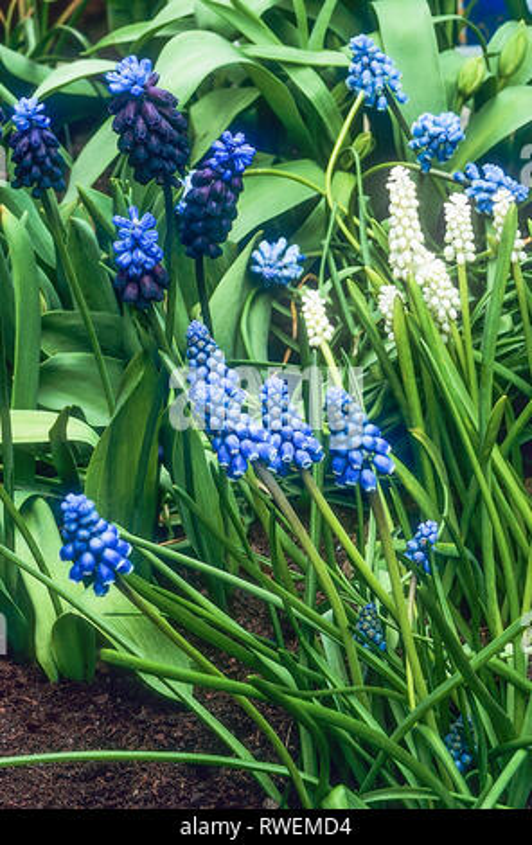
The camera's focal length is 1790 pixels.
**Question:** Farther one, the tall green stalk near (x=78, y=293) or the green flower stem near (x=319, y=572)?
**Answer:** tall green stalk

